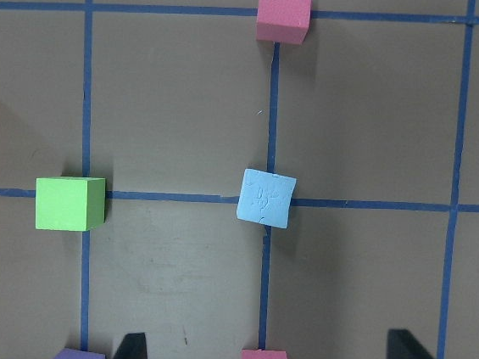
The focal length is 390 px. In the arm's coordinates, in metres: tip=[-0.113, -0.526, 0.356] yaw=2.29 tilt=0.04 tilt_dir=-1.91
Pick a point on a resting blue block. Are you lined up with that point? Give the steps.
Resting blue block: pixel (266, 192)
Spot straight below the gripper: (249, 223)
Offset right in the image ≈ 0.020 m
Offset up in the image ≈ 0.044 m
Image right, in the arm's axes = (cos(yaw), sin(yaw)) = (cos(2.29), sin(2.29)) = (-0.659, 0.752)
Image up, in the arm's axes = (-sin(yaw), cos(yaw)) = (-0.752, -0.659)
Move = offset right · image right + offset up · image up = 0.020 · (-0.659, 0.752) + 0.044 · (-0.752, -0.659) = (-0.046, -0.014) m
New position = tip + move = (-0.113, -0.526) + (-0.046, -0.014) = (-0.159, -0.540) m
Distance to move = √((-0.046)² + (-0.014)²) = 0.048 m
Lined up (within 0.02 m)? 0.048 ≥ 0.02, so no
